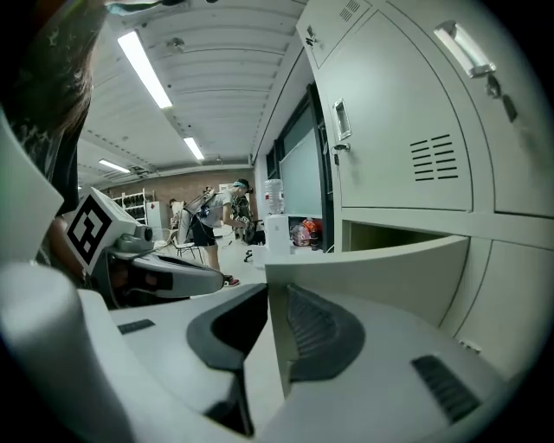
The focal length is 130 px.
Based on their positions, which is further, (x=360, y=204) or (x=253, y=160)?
(x=253, y=160)

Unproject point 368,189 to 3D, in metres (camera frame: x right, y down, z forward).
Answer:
(0.185, -0.060, 0.224)

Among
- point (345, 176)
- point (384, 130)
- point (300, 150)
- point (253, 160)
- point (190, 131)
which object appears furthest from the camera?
point (253, 160)

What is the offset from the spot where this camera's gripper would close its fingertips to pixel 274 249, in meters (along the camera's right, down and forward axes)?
(-0.006, 0.336, 1.503)

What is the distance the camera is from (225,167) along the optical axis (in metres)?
4.142

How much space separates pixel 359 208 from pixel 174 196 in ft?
17.569

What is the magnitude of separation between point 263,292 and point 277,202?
5.326 ft

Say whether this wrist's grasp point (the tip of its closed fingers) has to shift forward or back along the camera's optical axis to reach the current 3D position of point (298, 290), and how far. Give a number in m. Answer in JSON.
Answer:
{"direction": "back", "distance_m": 0.019}

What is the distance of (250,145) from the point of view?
3.571m

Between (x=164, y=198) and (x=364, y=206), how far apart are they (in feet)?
18.364

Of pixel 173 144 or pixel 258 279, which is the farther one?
pixel 173 144

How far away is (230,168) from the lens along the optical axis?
4.204 m

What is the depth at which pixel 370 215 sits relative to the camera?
0.225m

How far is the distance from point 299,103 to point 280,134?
0.981 meters

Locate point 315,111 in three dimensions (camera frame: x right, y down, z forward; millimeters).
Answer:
(480, -1307, 1271)

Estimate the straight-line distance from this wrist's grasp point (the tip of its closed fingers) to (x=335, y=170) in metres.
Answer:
0.314

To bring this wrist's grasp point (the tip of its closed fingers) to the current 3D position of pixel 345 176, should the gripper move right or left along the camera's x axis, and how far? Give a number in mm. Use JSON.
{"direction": "right", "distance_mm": 172}

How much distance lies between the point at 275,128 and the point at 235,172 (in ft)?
7.922

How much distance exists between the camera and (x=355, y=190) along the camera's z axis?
257 millimetres

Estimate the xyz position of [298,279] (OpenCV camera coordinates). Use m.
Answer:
(0.018, 0.050, 0.100)

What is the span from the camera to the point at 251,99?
178.6 cm

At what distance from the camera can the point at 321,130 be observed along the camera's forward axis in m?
1.272

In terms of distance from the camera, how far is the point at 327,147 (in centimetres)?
127.6

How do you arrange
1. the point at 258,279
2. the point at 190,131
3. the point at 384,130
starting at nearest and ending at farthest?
the point at 384,130 → the point at 258,279 → the point at 190,131

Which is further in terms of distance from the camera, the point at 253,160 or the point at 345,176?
the point at 253,160

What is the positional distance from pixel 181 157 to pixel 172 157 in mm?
276

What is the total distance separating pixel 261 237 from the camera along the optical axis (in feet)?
7.813
